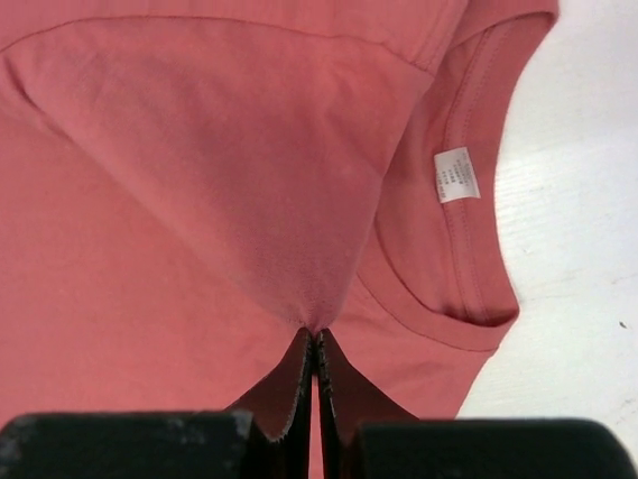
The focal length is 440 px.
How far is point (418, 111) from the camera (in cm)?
21.8
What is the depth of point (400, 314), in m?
0.26
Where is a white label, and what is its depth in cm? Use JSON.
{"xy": [458, 182], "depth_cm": 22.0}
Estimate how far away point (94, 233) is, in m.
0.26
